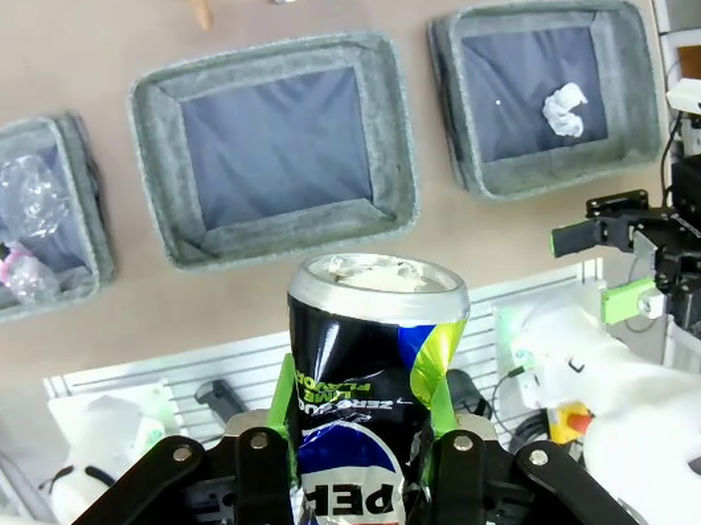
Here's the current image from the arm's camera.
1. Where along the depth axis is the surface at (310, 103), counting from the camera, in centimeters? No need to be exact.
54cm
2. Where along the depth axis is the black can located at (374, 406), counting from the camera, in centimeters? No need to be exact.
12cm
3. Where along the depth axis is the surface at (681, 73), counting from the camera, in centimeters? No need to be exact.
149cm
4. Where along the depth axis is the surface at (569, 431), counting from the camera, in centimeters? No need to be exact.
83cm
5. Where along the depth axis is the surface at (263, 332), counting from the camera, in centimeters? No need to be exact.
62cm
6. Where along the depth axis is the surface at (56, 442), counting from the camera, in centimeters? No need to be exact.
156cm
